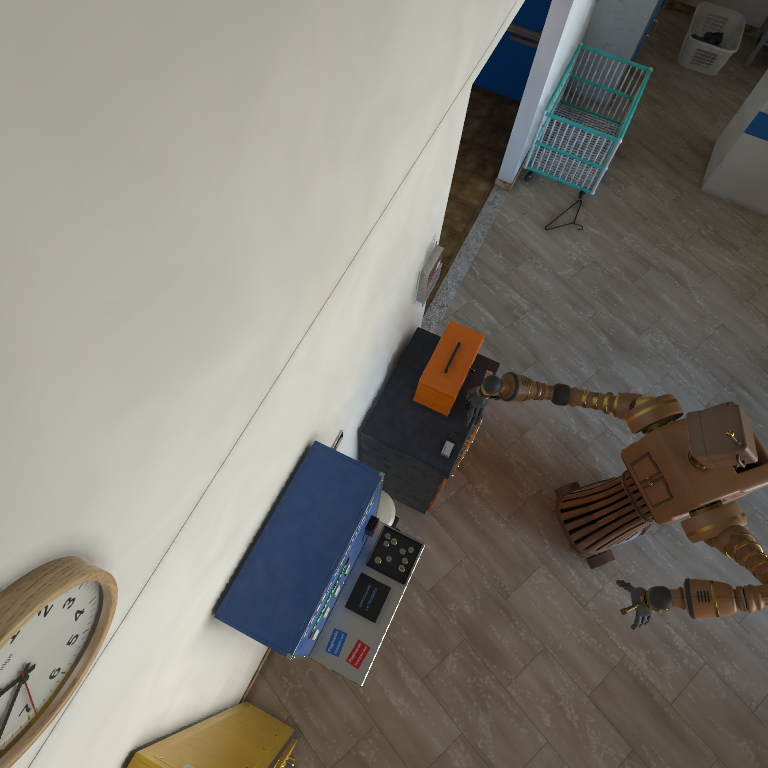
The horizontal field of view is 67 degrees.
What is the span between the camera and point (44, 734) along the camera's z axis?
927mm

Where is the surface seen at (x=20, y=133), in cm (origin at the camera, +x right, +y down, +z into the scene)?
(-27.3, -18.8, 43.6)

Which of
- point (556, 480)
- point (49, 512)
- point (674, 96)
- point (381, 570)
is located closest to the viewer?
point (49, 512)

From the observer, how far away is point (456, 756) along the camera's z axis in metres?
2.813

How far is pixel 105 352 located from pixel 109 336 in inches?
0.77

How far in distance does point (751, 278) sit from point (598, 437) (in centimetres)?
177.5

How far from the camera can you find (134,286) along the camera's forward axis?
25.36 inches

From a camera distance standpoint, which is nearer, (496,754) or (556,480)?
(496,754)

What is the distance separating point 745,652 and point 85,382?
3606 mm

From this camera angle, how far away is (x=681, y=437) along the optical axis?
2109 mm

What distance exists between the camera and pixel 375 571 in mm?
2243

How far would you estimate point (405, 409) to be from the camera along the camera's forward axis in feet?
8.486

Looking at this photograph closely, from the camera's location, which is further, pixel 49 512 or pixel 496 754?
pixel 496 754

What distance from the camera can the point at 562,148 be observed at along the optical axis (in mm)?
4365

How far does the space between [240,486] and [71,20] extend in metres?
1.028

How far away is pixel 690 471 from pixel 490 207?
9.017 feet

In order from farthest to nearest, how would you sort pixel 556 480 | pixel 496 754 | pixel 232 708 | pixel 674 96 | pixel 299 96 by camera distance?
pixel 674 96, pixel 556 480, pixel 496 754, pixel 232 708, pixel 299 96

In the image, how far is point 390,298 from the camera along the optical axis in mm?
1984

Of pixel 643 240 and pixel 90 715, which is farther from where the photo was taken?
pixel 643 240

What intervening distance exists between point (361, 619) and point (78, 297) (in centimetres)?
188.0

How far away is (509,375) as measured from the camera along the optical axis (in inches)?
93.19

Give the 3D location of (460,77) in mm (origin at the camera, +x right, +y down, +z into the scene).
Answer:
(207, -831, 1574)

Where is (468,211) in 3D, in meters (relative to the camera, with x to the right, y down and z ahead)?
(0.617, -1.260, 4.241)
